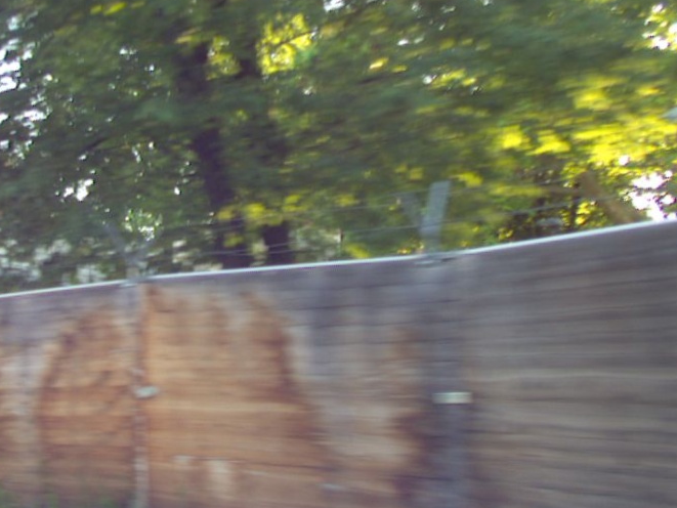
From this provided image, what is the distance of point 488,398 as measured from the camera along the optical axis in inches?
246

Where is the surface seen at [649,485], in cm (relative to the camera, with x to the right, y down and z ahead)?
(145, 110, 539)

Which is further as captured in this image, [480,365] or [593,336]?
[480,365]

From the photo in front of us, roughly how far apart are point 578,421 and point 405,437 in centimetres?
119

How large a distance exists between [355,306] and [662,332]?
197cm

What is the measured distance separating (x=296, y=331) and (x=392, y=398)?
80 cm

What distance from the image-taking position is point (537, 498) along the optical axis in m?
5.85

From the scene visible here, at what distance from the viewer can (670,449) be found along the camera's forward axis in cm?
527

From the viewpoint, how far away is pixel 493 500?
20.0 ft

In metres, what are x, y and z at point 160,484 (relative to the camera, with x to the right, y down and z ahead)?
(-1.29, 1.66, 7.48)

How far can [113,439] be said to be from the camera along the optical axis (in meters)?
7.72

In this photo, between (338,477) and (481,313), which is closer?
(481,313)

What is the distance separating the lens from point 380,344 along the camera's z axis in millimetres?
6670

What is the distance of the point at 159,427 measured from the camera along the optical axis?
7.48m

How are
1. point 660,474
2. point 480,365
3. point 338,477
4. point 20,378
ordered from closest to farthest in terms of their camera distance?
point 660,474 < point 480,365 < point 338,477 < point 20,378

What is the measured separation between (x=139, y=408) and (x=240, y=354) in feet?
3.38

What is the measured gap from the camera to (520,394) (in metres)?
6.05

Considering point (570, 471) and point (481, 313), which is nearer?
point (570, 471)

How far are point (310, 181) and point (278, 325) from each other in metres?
2.94

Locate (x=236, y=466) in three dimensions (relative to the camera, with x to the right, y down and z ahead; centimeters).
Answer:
(-70, 144, 715)

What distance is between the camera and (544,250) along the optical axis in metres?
5.97

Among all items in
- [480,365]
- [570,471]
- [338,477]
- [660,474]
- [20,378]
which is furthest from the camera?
[20,378]

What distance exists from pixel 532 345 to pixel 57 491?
4047mm
